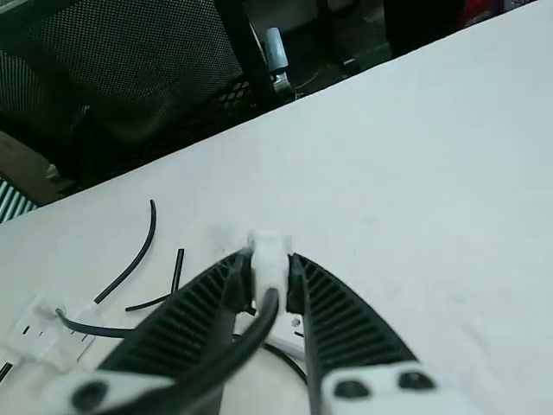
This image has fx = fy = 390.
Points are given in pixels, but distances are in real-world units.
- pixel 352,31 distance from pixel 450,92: 144 cm
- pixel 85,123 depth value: 68 cm
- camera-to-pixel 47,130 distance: 67 cm
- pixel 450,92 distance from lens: 36 cm
